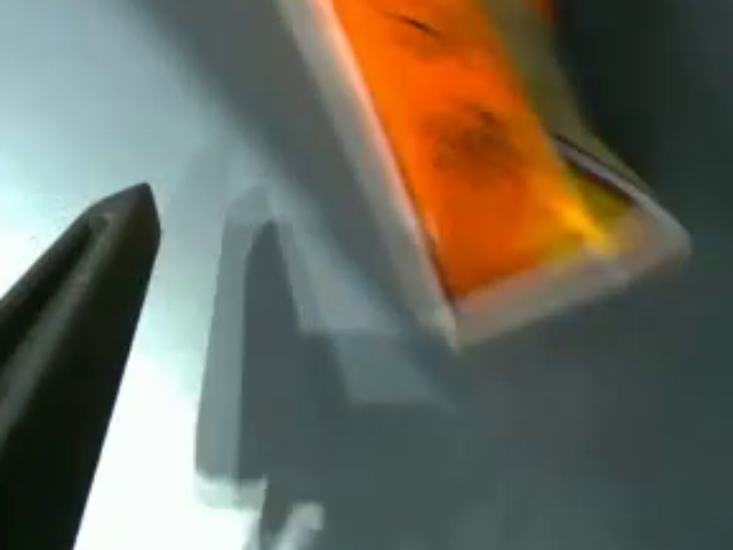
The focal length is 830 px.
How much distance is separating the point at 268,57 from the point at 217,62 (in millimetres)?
12

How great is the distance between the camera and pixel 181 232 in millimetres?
189

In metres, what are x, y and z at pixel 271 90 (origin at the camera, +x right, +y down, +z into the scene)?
(-0.022, -0.043, 0.193)

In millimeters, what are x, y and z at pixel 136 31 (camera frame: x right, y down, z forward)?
(-53, -57, 194)

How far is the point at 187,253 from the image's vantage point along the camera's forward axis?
0.189 meters

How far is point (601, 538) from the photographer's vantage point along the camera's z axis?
0.600ft

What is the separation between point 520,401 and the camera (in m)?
0.183

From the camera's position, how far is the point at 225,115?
0.193 meters

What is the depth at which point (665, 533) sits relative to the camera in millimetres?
182

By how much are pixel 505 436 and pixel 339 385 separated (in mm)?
38

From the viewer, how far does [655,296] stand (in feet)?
0.597

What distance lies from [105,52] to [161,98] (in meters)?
0.017

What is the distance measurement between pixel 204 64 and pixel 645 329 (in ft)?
0.385

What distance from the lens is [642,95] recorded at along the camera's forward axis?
19.0 centimetres

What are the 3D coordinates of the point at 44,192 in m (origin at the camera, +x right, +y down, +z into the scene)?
(-0.072, -0.019, 0.190)

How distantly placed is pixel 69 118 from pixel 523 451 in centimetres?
12.7

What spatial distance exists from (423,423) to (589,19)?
10.2 cm

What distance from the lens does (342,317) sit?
0.618 feet
